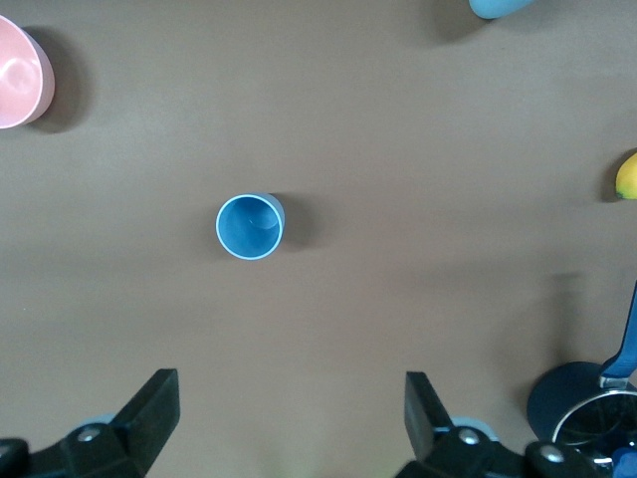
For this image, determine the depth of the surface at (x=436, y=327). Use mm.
591

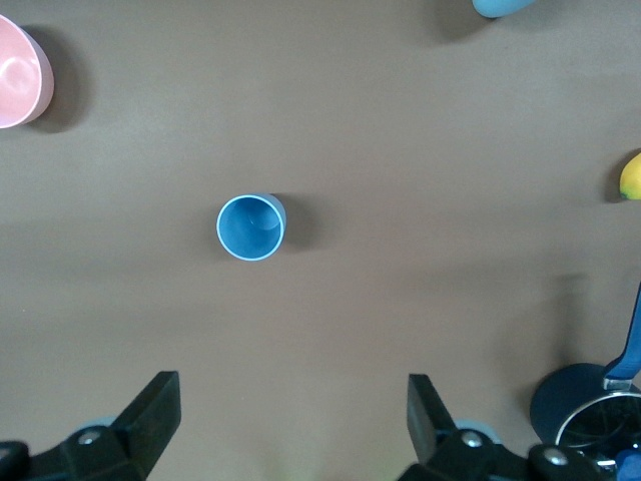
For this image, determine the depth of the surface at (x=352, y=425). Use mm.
637

